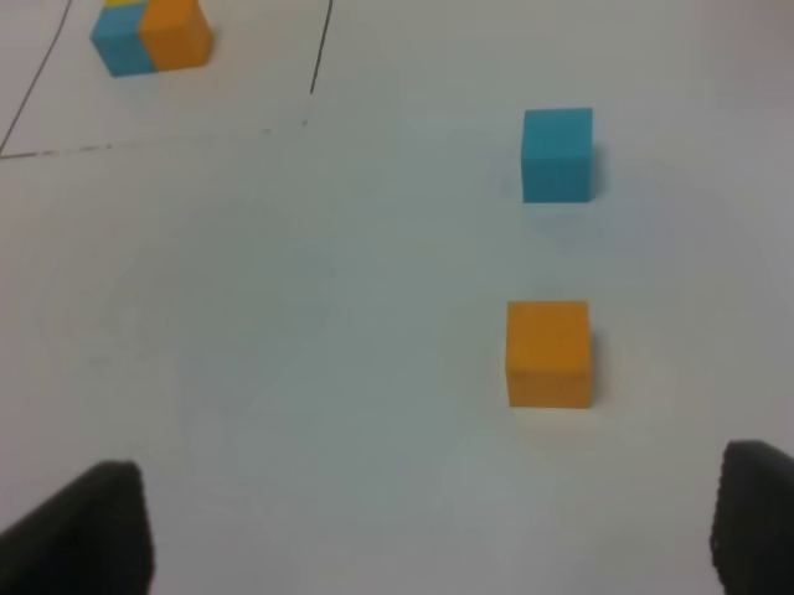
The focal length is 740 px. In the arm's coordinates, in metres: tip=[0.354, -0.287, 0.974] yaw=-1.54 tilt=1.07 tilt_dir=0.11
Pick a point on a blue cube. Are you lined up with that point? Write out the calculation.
Blue cube: pixel (557, 151)
Where the gripper would land if it went straight down: below the image
Offset right in the image ≈ 0.066 m
Offset up in the image ≈ 0.287 m
Image right, in the arm's axes = (cos(yaw), sin(yaw)) = (cos(-1.54), sin(-1.54)) = (0.031, -1.000)
Image up, in the arm's axes = (-sin(yaw), cos(yaw)) = (1.000, 0.031)
Move = offset right · image right + offset up · image up = 0.066 · (0.031, -1.000) + 0.287 · (1.000, 0.031) = (0.289, -0.057) m
Goal = tip + move = (0.354, -0.287) + (0.289, -0.057) = (0.643, -0.344) m
Length of the move = √(0.289² + (-0.057)²) = 0.295 m
Lined up (within 0.02 m)? 0.295 ≥ 0.02, so no
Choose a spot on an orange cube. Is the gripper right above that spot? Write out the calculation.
Orange cube: pixel (546, 353)
Where the gripper would land if it went straight down: below the image
Offset right in the image ≈ 0.042 m
Offset up in the image ≈ 0.153 m
Image right, in the arm's axes = (cos(yaw), sin(yaw)) = (cos(-1.54), sin(-1.54)) = (0.031, -1.000)
Image up, in the arm's axes = (-sin(yaw), cos(yaw)) = (1.000, 0.031)
Move = offset right · image right + offset up · image up = 0.042 · (0.031, -1.000) + 0.153 · (1.000, 0.031) = (0.154, -0.037) m
Goal = tip + move = (0.354, -0.287) + (0.154, -0.037) = (0.508, -0.324) m
Length of the move = √(0.154² + (-0.037)²) = 0.158 m
Lined up (within 0.02 m)? 0.158 ≥ 0.02, so no
